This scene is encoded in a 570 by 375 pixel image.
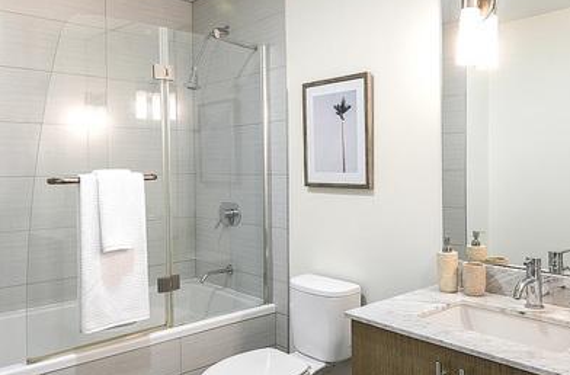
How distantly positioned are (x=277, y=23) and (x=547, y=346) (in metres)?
2.09

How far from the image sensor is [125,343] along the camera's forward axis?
229cm

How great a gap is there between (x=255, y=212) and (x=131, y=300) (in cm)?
88

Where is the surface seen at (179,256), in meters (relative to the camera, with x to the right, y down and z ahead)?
(-0.53, 0.35, 2.48)

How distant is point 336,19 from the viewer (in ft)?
7.83

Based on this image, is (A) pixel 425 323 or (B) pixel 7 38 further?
(B) pixel 7 38

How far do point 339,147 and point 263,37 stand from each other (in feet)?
3.04

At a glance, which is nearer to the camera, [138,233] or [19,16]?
[138,233]

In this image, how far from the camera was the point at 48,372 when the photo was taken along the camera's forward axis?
6.84 feet

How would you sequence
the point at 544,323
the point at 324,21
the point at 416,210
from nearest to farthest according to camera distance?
the point at 544,323, the point at 416,210, the point at 324,21

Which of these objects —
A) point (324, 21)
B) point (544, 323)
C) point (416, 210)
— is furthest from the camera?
point (324, 21)

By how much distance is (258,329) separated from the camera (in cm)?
277

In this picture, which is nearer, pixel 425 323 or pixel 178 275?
pixel 425 323

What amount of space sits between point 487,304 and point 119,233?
1.53 metres

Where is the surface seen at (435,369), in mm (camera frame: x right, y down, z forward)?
(448, 541, 1439)

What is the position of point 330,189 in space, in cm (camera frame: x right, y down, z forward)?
(24, 1, 248)

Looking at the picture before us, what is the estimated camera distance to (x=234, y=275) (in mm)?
2804

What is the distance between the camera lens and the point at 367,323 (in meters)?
1.64

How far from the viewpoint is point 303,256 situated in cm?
266

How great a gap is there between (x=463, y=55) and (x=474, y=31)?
98 mm

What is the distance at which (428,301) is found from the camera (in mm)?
1785

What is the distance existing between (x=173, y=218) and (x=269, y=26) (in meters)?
1.25

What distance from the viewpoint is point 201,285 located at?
263 centimetres
